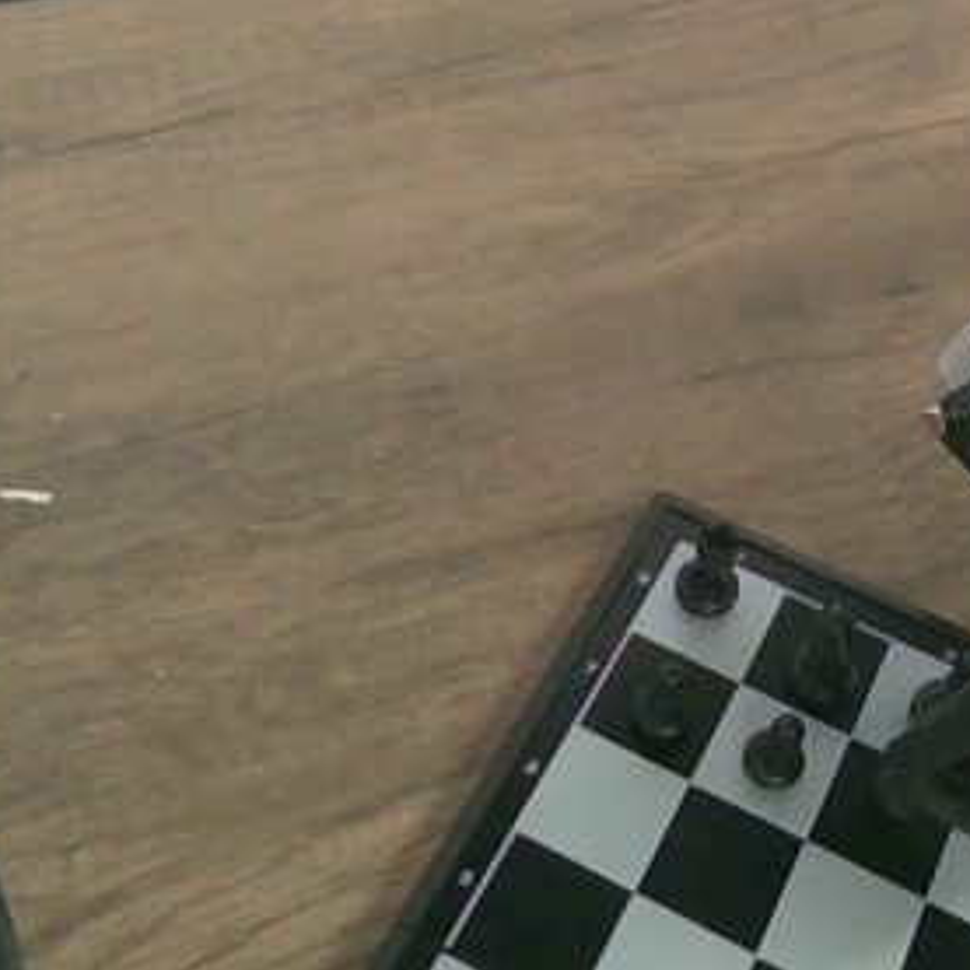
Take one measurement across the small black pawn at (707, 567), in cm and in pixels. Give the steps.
True size ~ 2.3 cm
Edges: (707, 530), (707, 618)
Size in pixels = 618 - 530 = 88 px
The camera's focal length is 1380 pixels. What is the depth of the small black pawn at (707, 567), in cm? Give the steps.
Depth = focal length * true size / size in pixels = 1380 * 2.3 / 88 = 36.1 cm
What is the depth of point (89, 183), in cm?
47.3
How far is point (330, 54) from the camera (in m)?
0.529
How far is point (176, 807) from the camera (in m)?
0.341
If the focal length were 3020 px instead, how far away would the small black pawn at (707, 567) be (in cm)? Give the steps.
Depth = focal length * true size / size in pixels = 3020 * 2.3 / 88 = 78.9 cm
